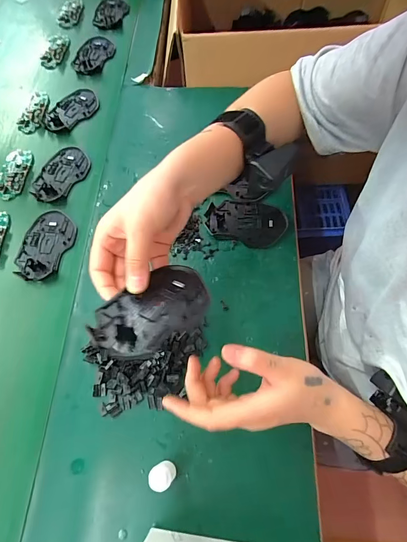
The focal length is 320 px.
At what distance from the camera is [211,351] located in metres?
0.391

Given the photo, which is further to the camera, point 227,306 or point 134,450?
point 227,306

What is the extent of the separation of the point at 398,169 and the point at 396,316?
0.141 meters

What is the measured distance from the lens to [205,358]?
1.270 feet

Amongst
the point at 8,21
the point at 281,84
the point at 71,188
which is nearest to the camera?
the point at 281,84

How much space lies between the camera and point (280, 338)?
0.399 metres

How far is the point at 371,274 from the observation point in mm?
343

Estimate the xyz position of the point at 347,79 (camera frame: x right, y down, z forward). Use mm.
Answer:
(137, -181, 305)

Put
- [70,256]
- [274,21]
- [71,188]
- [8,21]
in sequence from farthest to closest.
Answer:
[274,21] → [8,21] → [71,188] → [70,256]

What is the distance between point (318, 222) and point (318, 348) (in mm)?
471

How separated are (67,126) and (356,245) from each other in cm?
52.0

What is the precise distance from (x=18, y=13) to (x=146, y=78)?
15.98 inches

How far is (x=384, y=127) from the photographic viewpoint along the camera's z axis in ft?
1.048

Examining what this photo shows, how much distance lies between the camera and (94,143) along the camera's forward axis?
55.3 centimetres

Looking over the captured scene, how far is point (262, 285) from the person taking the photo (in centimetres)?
42.6

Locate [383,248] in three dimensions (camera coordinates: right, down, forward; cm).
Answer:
(17.5, -2.2, 30.8)

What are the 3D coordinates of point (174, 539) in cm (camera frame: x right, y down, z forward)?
(-2.7, 24.8, 28.9)

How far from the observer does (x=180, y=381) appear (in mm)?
373

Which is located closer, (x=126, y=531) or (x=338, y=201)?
(x=126, y=531)

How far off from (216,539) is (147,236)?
303 millimetres

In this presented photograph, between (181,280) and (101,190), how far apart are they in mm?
282

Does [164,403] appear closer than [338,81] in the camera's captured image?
Yes

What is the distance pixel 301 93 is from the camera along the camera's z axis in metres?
0.357
